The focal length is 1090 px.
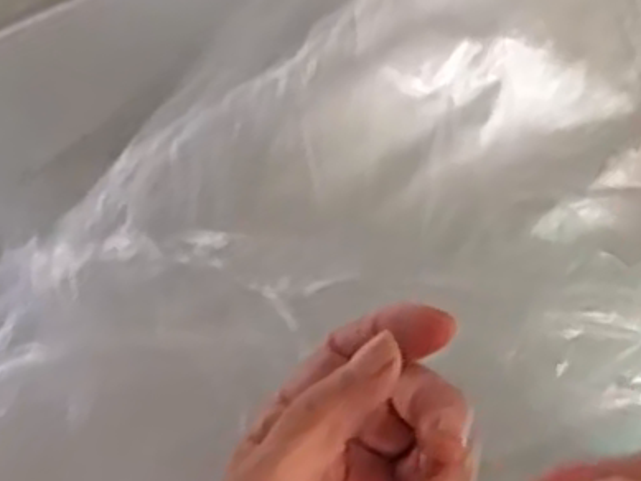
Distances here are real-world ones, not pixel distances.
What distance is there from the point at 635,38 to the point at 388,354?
0.42m

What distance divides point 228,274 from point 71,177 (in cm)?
14.0

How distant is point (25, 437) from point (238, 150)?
0.17 m

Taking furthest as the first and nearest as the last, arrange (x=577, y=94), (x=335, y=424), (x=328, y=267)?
(x=577, y=94)
(x=328, y=267)
(x=335, y=424)

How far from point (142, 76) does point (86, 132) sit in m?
0.04

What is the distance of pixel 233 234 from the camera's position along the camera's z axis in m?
0.53

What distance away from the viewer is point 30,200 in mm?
615

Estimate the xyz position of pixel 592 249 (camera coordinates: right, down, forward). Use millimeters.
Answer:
(132, 4, 522)

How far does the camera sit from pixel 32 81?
2.088 feet

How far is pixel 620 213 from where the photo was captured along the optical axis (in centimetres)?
54.7

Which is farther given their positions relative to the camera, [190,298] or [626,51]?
[626,51]

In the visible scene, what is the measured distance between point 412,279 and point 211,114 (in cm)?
14.2

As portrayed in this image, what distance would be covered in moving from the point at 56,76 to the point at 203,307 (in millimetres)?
195

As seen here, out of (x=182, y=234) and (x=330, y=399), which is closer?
(x=330, y=399)

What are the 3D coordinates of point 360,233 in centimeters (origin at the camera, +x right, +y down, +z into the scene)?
(1.9, -0.3, 51.4)

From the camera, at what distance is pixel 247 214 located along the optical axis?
0.53 m

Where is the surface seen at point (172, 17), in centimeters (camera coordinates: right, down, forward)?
(-8.1, -12.5, 65.6)

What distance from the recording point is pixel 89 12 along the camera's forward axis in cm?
66.6

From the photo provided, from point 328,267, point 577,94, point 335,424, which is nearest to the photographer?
point 335,424

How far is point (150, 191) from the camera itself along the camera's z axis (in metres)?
0.56

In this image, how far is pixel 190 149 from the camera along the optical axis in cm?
56.7

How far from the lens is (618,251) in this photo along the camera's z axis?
20.66 inches
